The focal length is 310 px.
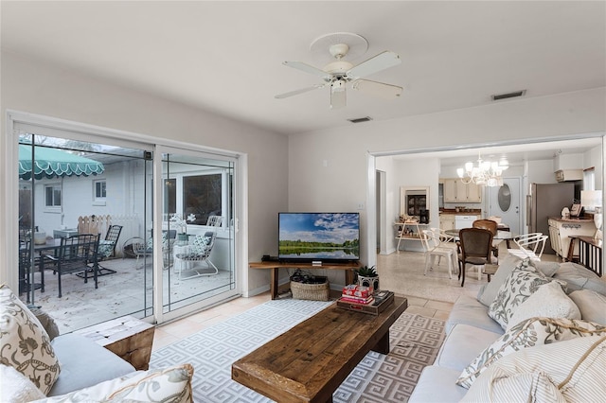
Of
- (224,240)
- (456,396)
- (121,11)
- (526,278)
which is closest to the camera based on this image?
(456,396)

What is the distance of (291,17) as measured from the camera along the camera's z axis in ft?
6.05

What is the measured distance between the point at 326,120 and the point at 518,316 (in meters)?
3.19

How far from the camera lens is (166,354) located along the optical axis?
272 centimetres

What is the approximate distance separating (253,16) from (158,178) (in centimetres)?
219

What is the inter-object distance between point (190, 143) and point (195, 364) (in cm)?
230

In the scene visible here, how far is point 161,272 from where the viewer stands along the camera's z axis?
3400 millimetres

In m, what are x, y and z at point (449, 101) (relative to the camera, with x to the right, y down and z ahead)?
(1.65, -1.13, 3.45)

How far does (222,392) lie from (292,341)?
706mm

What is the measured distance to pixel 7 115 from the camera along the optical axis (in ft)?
7.39

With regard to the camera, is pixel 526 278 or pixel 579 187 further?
pixel 579 187

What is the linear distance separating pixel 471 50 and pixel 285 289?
376 cm

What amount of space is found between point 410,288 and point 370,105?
9.35 ft

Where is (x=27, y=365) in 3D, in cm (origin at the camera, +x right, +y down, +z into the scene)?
(-119, 71, 132)

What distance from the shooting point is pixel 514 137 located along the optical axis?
3.45 metres

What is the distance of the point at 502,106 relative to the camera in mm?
3484

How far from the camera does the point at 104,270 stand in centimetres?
310

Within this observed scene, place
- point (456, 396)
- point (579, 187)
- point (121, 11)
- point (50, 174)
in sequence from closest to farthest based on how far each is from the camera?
point (456, 396), point (121, 11), point (50, 174), point (579, 187)

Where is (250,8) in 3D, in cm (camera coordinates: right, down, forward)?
(-30, -111, 176)

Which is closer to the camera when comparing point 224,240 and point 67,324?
point 67,324

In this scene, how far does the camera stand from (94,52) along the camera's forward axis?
2248mm

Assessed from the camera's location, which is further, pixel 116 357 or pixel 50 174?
pixel 50 174

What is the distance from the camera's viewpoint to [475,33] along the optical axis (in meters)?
2.03
